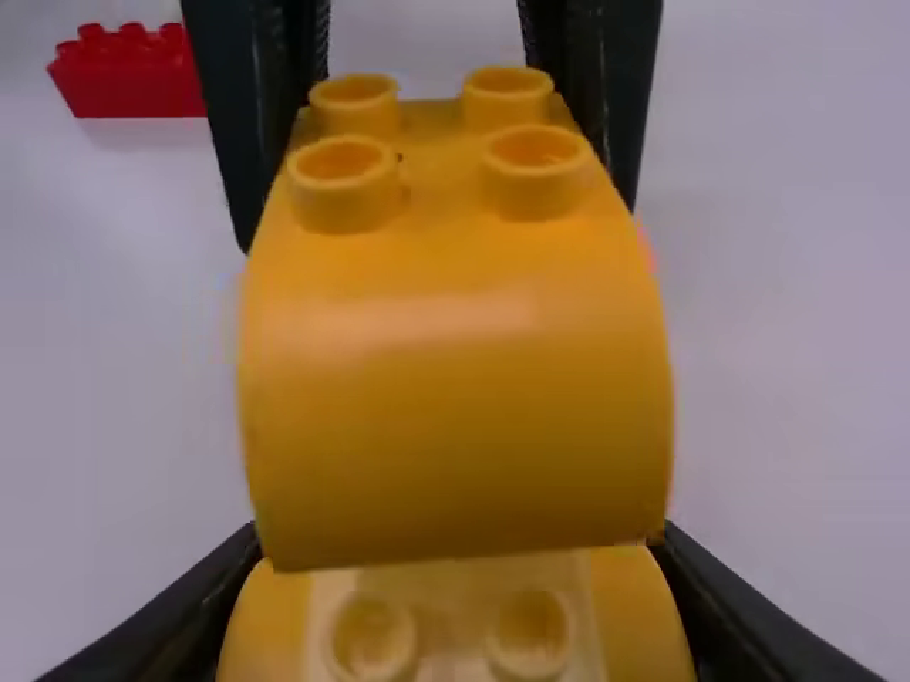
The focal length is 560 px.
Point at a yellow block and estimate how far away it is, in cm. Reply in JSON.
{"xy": [457, 370], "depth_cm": 4.4}
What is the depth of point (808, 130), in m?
0.191
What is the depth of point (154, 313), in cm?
14.8
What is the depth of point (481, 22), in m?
0.260
